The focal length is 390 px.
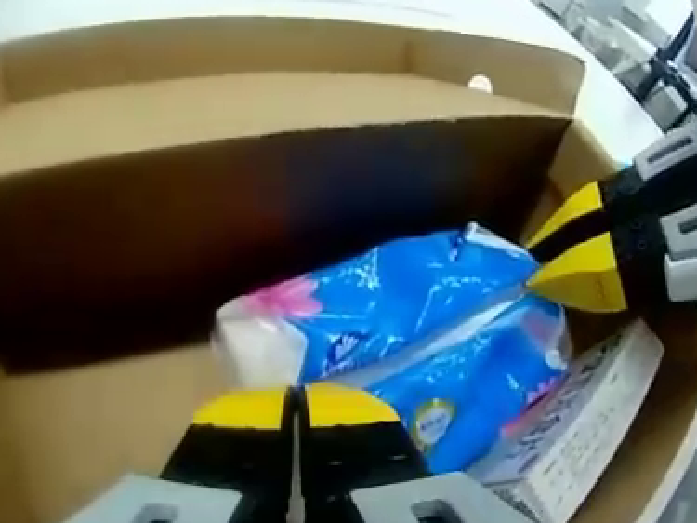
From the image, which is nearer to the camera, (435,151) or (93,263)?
(93,263)

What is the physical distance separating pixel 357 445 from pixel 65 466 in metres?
0.118

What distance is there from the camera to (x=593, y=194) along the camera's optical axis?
15.4cm

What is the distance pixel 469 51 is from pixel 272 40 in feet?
0.443

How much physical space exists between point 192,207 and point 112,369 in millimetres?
80

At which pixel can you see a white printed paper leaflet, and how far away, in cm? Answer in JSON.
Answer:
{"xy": [590, 417], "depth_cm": 11.8}

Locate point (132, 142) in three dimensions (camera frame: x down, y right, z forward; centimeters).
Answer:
(-3.0, -5.6, 8.7)

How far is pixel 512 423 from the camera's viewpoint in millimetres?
145

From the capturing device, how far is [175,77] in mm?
200

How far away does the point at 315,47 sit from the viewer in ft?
0.771

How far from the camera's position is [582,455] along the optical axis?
0.109 metres

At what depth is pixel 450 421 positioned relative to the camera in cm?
13.2

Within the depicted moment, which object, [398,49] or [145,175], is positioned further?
[398,49]

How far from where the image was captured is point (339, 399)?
0.095 m

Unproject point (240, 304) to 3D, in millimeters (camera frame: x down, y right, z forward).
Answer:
(16, -39, 138)

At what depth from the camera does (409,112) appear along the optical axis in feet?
0.440

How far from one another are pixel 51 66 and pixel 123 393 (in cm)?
18.4

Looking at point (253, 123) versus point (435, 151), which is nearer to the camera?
point (253, 123)
